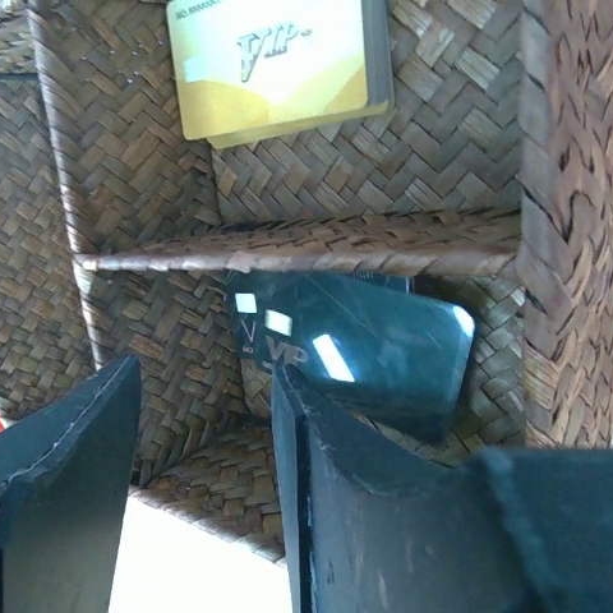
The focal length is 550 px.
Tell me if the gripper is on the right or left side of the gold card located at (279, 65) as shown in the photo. Left.
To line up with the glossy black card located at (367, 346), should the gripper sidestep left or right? Right.
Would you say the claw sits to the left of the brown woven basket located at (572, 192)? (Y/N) Y.
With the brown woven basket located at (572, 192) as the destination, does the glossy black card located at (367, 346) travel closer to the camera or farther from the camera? Closer.
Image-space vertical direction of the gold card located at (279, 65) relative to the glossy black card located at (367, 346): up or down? Up.
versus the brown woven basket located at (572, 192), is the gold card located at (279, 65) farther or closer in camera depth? Farther.
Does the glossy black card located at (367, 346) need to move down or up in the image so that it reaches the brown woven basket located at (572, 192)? Up.
